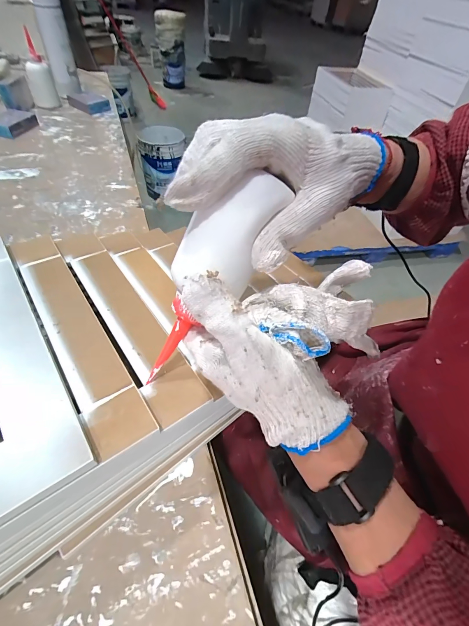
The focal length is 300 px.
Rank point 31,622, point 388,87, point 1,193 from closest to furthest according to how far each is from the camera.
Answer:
1. point 31,622
2. point 1,193
3. point 388,87

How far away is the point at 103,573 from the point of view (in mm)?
234

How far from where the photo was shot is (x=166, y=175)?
189.8cm

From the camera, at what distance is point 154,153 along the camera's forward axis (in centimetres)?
174.7

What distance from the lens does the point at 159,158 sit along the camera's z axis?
5.839ft

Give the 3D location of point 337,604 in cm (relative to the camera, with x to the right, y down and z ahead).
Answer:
(12.3, 34.9, 36.1)

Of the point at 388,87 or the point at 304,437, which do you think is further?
the point at 388,87

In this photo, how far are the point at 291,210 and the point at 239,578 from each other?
0.282 meters

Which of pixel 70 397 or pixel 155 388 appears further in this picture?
pixel 155 388

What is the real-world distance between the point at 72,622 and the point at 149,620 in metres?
0.054

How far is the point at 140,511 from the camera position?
0.261 meters

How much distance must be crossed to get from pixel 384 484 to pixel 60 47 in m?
1.197

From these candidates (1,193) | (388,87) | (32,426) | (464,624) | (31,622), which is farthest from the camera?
(388,87)

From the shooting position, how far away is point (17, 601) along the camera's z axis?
0.719 ft

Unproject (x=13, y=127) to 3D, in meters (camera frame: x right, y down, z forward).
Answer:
(-0.510, -0.427, 0.695)

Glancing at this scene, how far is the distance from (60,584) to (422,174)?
1.485 feet

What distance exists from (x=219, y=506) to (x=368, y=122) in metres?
1.972

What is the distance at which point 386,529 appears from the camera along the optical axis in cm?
17.5

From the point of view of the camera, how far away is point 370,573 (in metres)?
0.171

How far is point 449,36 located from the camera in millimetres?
1244

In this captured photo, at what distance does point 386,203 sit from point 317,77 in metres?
1.922

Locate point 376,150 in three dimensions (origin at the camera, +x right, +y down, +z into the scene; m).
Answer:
(0.106, -0.121, 0.224)

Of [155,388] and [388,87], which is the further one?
[388,87]
